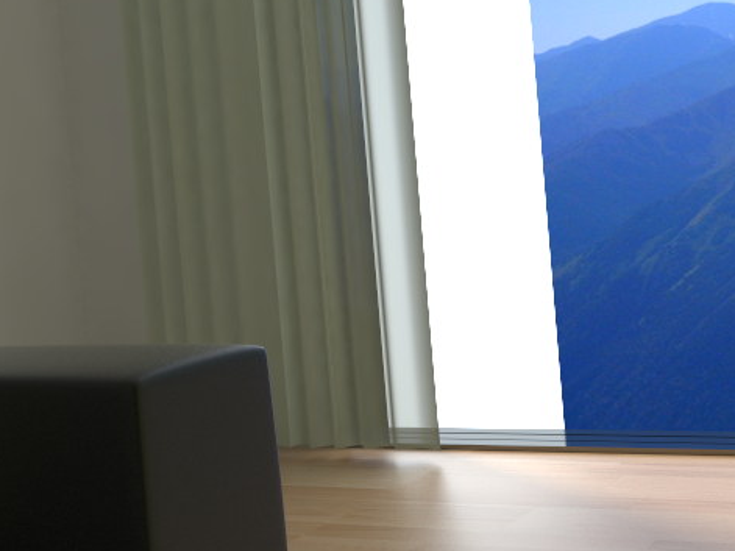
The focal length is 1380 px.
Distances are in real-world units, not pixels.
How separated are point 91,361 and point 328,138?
7.91 feet

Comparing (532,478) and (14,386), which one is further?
(532,478)

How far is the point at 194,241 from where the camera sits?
14.0ft

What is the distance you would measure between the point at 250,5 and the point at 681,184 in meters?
6.04

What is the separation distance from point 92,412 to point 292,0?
263cm

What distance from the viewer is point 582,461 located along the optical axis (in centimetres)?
369

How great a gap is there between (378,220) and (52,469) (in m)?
2.36

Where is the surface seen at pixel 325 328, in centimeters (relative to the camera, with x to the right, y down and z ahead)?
(-12, 15, 402)

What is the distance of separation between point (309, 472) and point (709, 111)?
20.7ft

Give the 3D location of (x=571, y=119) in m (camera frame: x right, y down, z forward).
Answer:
(1.42, -1.09, 9.53)

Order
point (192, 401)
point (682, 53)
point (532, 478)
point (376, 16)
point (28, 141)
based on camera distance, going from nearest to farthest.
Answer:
point (192, 401) < point (532, 478) < point (376, 16) < point (28, 141) < point (682, 53)

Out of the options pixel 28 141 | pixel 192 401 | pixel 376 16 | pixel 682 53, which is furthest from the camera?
pixel 682 53

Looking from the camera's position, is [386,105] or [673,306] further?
[673,306]

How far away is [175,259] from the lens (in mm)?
4319

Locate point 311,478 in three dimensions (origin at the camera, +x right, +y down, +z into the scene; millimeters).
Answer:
(-148, 544, 3822)

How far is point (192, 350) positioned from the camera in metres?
1.67

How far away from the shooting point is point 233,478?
5.44ft

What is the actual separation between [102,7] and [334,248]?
1209mm

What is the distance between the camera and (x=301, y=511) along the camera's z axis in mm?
3468

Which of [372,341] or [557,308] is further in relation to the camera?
[557,308]

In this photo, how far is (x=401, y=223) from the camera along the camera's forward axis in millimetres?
3879

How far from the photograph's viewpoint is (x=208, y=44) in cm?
417

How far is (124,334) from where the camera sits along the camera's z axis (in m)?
4.61
